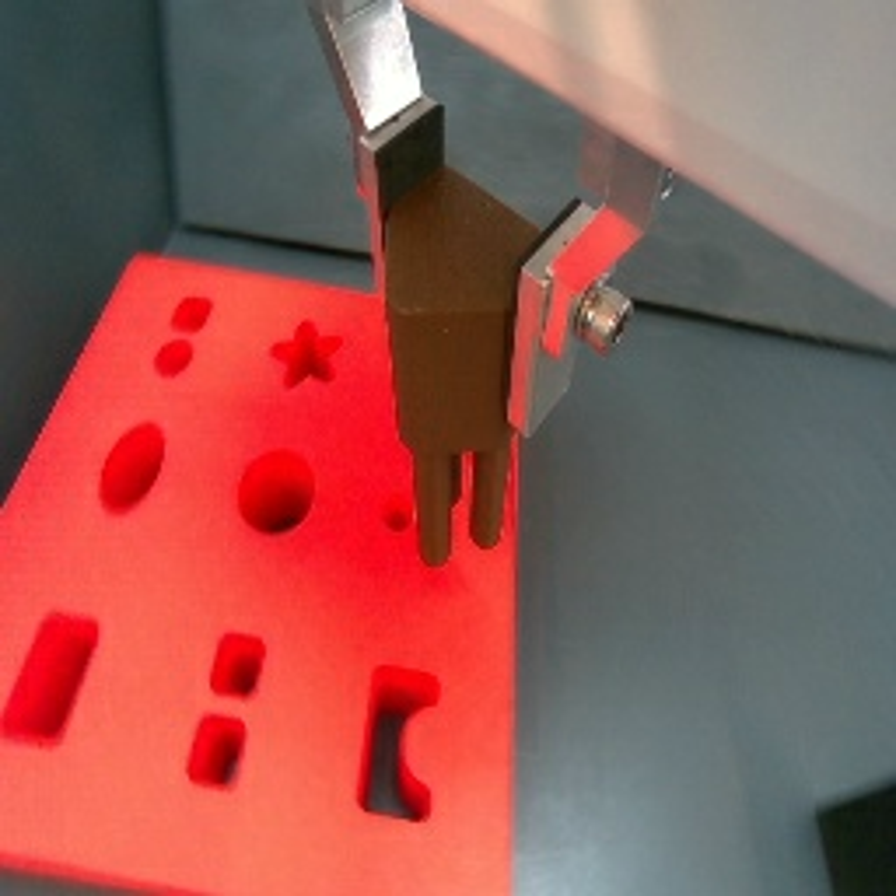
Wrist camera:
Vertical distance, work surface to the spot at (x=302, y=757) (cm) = 5
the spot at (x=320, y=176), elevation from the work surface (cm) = 3
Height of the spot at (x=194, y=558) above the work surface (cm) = 5
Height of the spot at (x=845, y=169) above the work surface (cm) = 24
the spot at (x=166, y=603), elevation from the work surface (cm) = 5
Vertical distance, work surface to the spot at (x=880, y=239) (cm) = 24
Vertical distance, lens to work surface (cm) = 27
